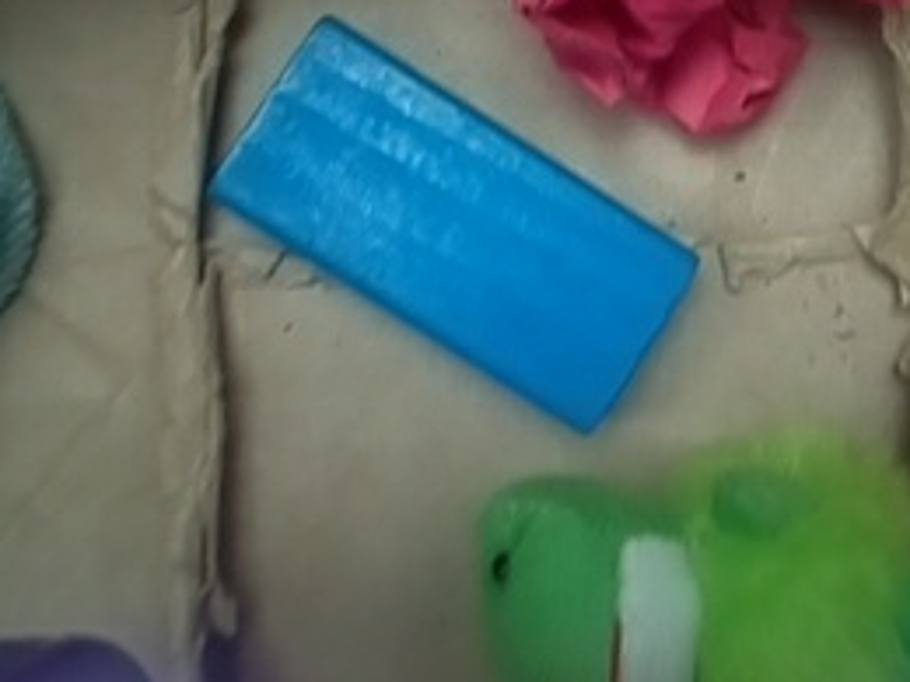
Q: What's the actual width across the blue block?
A: It's about 0.029 m across.
Q: Need depth of the blue block from the camera.
A: That's 0.158 m.
Q: How long is it, the blue block?
A: around 0.062 m
